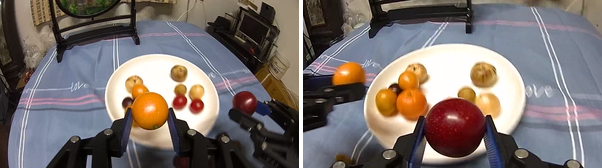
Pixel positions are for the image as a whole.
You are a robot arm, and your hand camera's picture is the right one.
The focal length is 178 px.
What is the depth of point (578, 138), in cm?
19.7
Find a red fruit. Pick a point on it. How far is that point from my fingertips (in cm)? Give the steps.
Where the fingertips would meet: at (458, 125), depth ≈ 12.9 cm
Red fruit: at (455, 127), depth ≈ 9.7 cm
Ahead = object depth − fingertip depth = 9.7 − 12.9 = -3.2 cm
Right of the fingertips ≈ -0.2 cm
Down from the fingertips ≈ -0.8 cm
Total distance = √(ahead² + right² + down²) = √((-3.2)² + (-0.2)² + (-0.8)²) = 3.3 cm
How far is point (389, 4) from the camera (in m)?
1.28
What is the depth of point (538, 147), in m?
0.20
